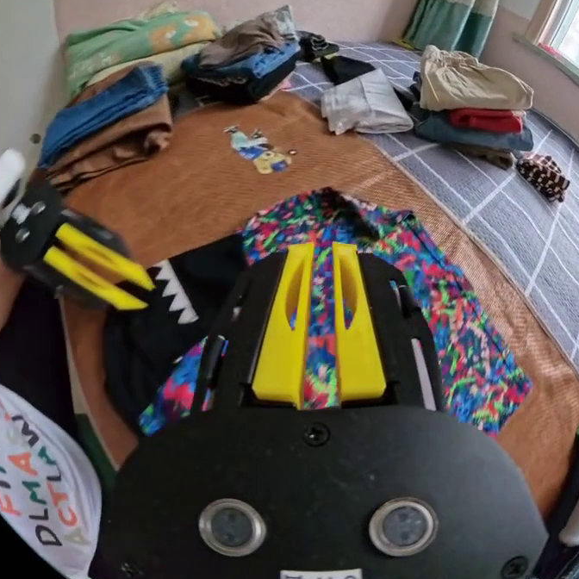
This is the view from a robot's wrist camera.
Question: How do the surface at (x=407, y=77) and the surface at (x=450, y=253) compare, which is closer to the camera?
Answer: the surface at (x=450, y=253)

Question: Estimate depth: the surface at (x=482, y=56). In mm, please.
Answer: 902 millimeters

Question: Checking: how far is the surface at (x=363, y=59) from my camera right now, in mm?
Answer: 885 millimeters

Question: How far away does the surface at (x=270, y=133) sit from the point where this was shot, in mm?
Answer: 568 millimeters

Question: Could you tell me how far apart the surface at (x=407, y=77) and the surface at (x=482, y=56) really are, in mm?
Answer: 1216 millimeters

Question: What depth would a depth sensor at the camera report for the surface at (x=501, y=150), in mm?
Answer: 520 millimeters

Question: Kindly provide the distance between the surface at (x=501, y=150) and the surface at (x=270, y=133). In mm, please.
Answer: 779 millimeters

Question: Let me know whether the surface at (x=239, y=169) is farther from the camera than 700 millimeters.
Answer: no

